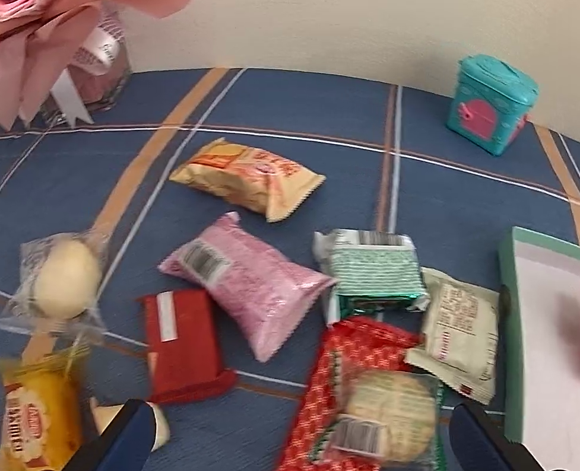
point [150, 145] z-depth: 348 millimetres
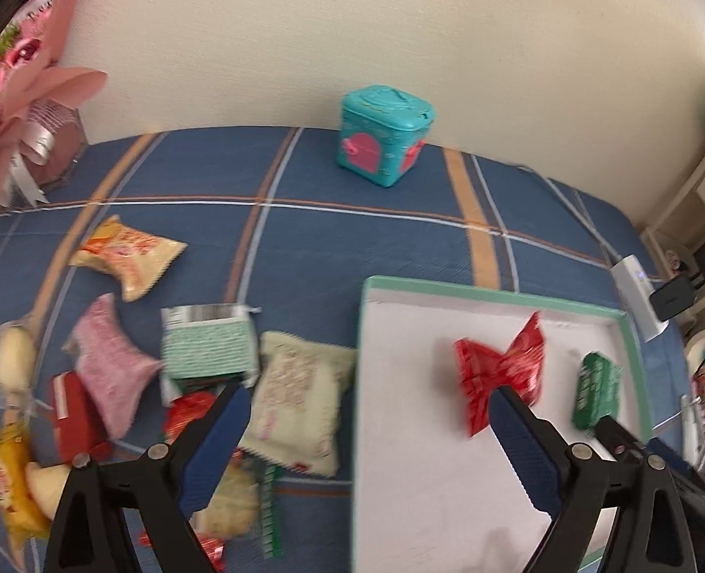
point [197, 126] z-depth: 342 millimetres
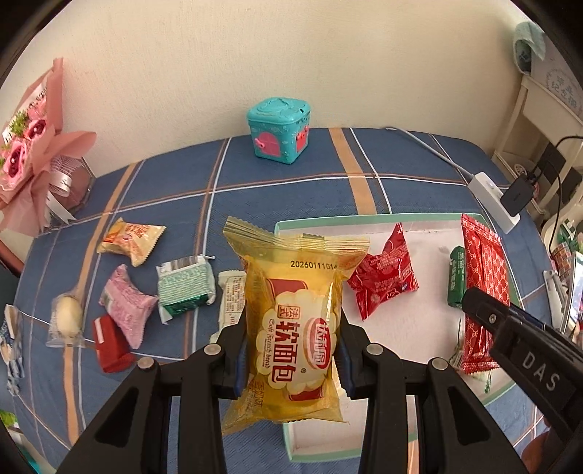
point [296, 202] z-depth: 280 millimetres
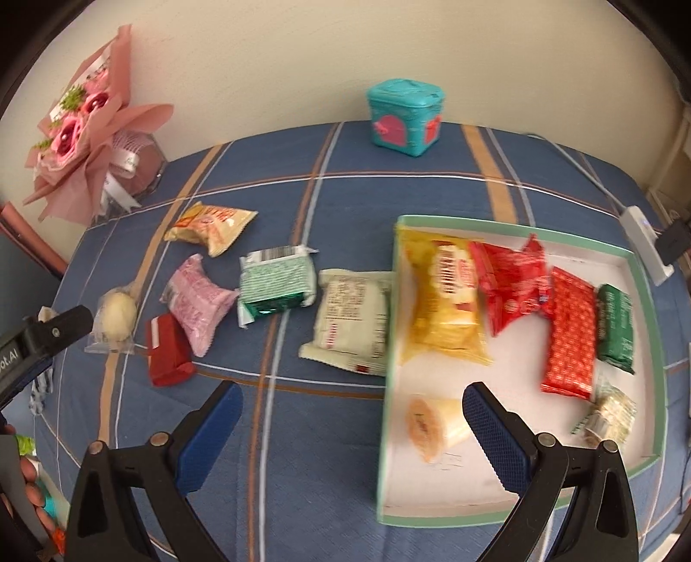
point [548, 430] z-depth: 147 millimetres
